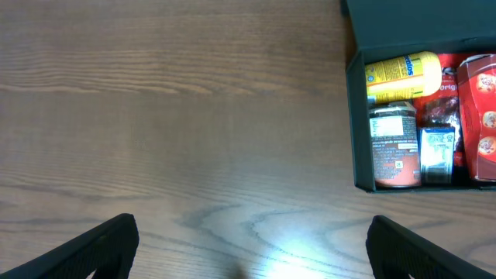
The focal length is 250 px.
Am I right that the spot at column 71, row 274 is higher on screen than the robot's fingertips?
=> No.
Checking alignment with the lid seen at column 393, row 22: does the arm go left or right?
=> For the lid seen at column 393, row 22, it's right.
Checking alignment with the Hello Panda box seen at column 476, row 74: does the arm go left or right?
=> For the Hello Panda box seen at column 476, row 74, it's right.
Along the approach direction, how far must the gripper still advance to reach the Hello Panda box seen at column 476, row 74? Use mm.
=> About 224 mm.
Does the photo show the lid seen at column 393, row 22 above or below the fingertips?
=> In the photo, the lid seen at column 393, row 22 is above the fingertips.
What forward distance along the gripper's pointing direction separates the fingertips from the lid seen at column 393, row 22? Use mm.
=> Around 285 mm to go.
